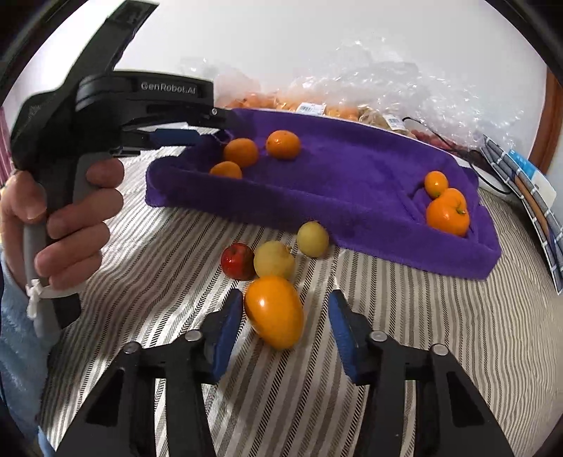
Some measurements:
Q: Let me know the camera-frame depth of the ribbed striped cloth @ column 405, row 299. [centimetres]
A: About 13.5 cm.
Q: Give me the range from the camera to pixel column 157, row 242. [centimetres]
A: I'd estimate 17.0 cm.
